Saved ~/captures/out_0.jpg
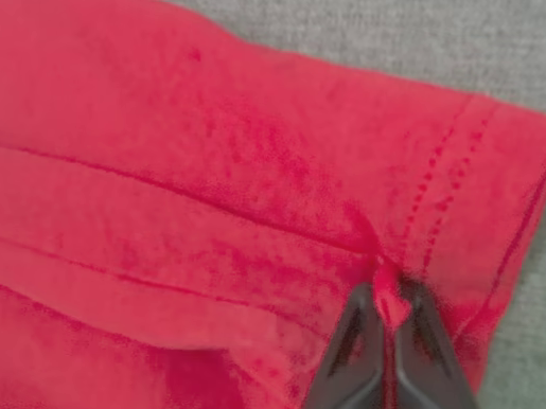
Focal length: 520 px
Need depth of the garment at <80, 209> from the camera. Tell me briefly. Along the camera's viewing axis, the garment at <80, 209> is 125 mm out.
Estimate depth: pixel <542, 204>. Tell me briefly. The depth of pixel <542, 204> is 83 mm.
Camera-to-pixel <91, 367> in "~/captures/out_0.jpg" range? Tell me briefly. From where the picture was taken, pixel <91, 367> in "~/captures/out_0.jpg" is about 124 mm away.
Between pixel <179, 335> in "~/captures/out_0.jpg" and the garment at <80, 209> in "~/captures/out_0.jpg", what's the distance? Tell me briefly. Pixel <179, 335> in "~/captures/out_0.jpg" and the garment at <80, 209> in "~/captures/out_0.jpg" sit about 37 mm from each other.
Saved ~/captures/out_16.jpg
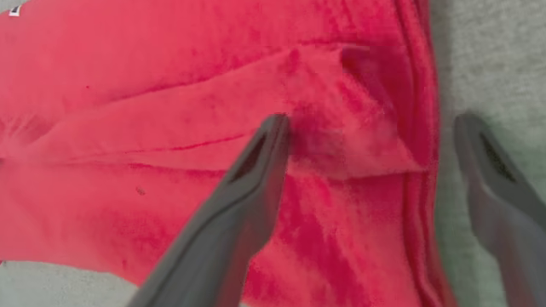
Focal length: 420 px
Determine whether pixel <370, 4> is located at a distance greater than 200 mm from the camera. no
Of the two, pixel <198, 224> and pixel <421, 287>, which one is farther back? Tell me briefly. Out of pixel <198, 224> and pixel <421, 287>, the one further from the camera is pixel <421, 287>.
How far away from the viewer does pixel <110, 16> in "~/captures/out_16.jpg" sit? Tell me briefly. Pixel <110, 16> in "~/captures/out_16.jpg" is at a depth of 176 mm.
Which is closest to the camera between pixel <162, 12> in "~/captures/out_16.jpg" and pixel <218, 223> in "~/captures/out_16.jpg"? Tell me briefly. Depth-wise, of pixel <162, 12> in "~/captures/out_16.jpg" and pixel <218, 223> in "~/captures/out_16.jpg", the nearer is pixel <218, 223> in "~/captures/out_16.jpg".
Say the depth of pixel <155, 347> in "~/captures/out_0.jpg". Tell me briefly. Seen from the camera, pixel <155, 347> in "~/captures/out_0.jpg" lies at a depth of 119 mm.
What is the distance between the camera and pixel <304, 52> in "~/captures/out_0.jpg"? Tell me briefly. The distance between the lens and pixel <304, 52> in "~/captures/out_0.jpg" is 116 mm.
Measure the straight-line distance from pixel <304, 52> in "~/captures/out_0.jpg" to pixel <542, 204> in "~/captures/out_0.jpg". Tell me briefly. A string stretched from pixel <304, 52> in "~/captures/out_0.jpg" to pixel <542, 204> in "~/captures/out_0.jpg" would measure 59 mm.
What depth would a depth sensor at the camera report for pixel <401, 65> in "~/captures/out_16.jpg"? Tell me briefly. Pixel <401, 65> in "~/captures/out_16.jpg" appears at a camera distance of 92 mm.
